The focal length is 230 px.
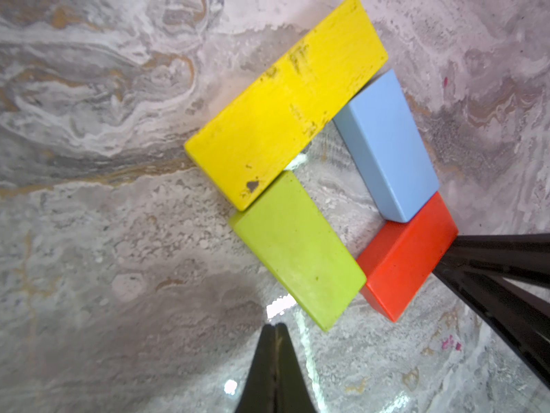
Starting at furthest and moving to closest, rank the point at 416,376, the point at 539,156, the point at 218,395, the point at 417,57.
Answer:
1. the point at 539,156
2. the point at 416,376
3. the point at 417,57
4. the point at 218,395

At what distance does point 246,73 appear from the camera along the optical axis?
9.3 centimetres

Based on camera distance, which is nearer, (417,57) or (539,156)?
(417,57)

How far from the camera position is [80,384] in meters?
0.082

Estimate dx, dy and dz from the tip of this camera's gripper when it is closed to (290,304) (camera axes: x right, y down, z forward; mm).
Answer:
(8, -6, 14)

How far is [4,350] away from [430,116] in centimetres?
20.5

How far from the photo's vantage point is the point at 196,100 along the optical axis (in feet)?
0.286

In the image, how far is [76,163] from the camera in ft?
0.249

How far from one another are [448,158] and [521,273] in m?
0.066

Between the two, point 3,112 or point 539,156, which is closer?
point 3,112

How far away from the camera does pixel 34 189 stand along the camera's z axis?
0.073 m

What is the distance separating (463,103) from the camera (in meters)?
0.140

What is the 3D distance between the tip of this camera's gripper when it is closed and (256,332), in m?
0.012

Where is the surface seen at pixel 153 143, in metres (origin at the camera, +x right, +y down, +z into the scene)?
(-0.044, -0.021, 0.083)

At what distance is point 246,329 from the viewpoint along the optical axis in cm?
10.3

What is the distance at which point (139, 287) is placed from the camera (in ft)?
0.282

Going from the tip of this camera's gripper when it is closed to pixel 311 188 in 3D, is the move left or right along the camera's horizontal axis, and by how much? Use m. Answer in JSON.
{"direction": "right", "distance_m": 0.017}

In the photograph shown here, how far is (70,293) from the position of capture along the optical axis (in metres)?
0.079

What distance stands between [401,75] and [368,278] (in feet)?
0.326

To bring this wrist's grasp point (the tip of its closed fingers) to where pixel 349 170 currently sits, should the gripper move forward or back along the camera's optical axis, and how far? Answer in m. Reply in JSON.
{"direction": "forward", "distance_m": 0.019}

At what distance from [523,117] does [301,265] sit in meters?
0.198

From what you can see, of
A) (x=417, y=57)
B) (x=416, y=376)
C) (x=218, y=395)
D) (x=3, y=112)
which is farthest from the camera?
(x=416, y=376)

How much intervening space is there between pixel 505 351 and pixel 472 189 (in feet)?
0.425

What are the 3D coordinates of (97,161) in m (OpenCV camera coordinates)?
(-0.060, -0.014, 0.078)

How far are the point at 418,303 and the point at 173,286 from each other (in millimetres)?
139

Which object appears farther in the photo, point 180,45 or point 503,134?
point 503,134

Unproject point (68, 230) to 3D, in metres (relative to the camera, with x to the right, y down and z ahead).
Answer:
(-0.069, 0.008, 0.077)
